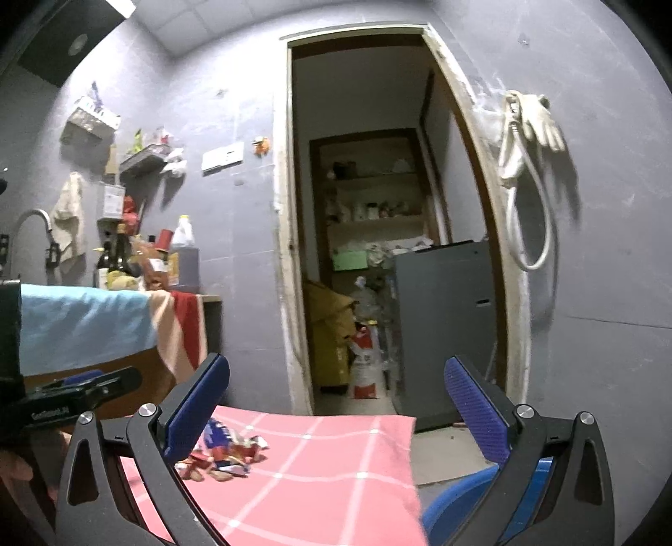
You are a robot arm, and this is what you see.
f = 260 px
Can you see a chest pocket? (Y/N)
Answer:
N.
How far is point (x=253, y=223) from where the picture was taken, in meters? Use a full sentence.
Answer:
Point (x=253, y=223) appears at a camera distance of 0.785 m.
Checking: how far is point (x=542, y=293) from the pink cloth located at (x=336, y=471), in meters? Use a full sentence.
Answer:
The distance from point (x=542, y=293) to the pink cloth located at (x=336, y=471) is 0.786 m.
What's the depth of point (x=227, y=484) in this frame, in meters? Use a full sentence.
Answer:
The photo places point (x=227, y=484) at a depth of 0.214 m.
